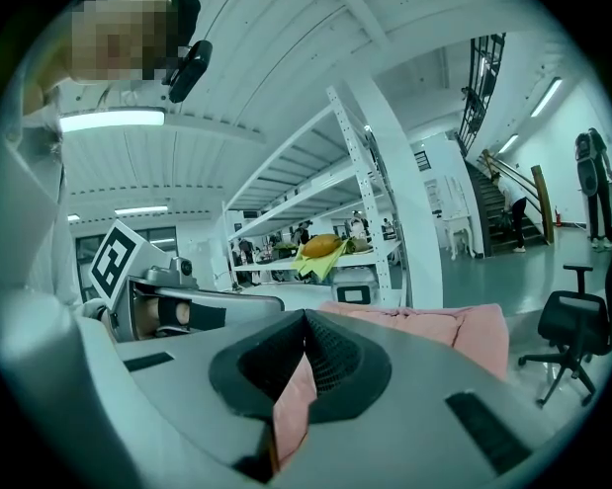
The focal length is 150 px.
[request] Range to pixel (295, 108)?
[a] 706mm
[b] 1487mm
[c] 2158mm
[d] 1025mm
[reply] b
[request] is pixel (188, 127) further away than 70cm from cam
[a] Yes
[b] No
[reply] a
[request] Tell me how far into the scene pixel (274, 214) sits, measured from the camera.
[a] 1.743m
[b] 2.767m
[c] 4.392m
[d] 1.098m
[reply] d
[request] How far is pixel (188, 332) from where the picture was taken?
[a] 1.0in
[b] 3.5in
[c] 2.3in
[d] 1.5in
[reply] b
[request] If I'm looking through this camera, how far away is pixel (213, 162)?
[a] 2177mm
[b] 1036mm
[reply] a
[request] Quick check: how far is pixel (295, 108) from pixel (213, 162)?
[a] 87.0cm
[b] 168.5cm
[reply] b
